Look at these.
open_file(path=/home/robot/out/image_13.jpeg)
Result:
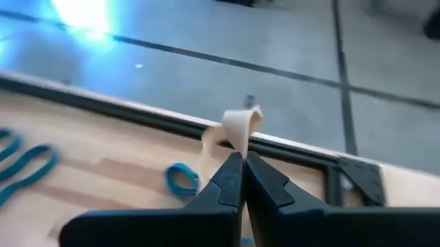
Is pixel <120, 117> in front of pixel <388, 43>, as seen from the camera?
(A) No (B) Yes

(B)

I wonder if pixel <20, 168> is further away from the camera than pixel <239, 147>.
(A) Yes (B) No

(A)

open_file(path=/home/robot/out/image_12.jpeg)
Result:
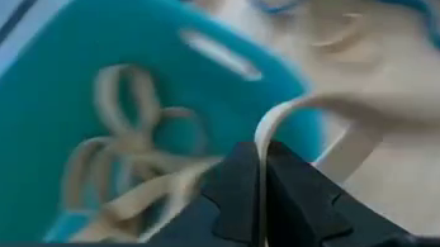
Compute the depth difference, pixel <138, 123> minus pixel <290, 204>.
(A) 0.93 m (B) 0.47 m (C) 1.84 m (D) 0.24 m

(D)

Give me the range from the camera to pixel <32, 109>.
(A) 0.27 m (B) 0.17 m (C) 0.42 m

(A)

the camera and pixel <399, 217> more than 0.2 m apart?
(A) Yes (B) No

(A)

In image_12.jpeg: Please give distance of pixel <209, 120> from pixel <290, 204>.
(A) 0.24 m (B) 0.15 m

(A)

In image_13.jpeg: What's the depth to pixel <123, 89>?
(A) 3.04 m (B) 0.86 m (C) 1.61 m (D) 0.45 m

(C)

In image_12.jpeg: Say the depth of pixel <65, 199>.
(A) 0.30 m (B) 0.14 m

(A)

